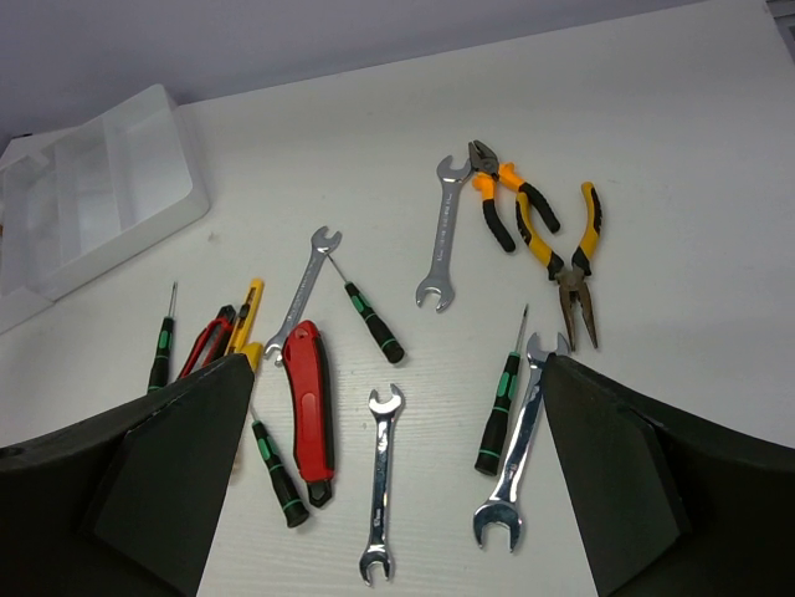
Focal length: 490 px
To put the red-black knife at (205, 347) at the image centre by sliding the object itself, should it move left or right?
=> right
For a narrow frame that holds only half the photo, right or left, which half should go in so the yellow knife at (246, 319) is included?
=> left
